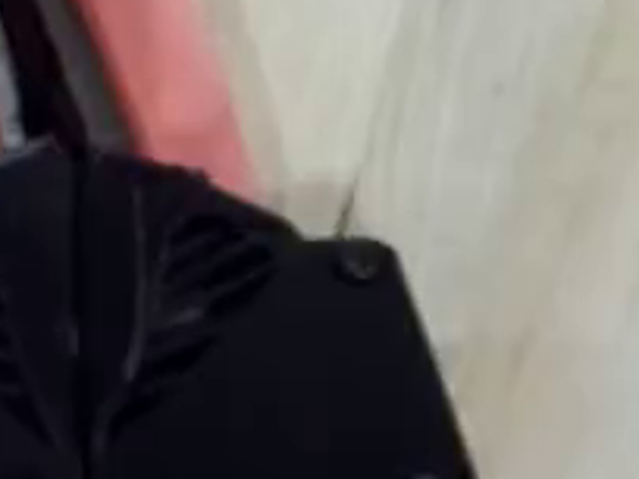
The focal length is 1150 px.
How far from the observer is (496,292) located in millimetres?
362

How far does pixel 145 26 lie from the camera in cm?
22.8

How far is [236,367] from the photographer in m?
0.148

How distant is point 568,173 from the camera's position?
13.96 inches

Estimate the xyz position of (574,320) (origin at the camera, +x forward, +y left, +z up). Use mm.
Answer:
(374, -74, -23)

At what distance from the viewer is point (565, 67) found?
1.121 ft

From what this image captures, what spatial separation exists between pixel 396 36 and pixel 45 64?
130 mm

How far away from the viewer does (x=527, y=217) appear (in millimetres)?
356

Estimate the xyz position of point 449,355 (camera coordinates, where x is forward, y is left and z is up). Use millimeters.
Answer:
(365, -37, -34)

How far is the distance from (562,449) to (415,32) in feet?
0.475

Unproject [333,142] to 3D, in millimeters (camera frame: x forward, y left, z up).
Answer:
(329, -3, 27)

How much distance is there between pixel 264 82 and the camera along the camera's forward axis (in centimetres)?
31.6

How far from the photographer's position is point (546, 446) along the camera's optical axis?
388 millimetres

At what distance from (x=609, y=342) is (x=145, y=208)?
0.788ft

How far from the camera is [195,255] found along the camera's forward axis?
16.6 cm
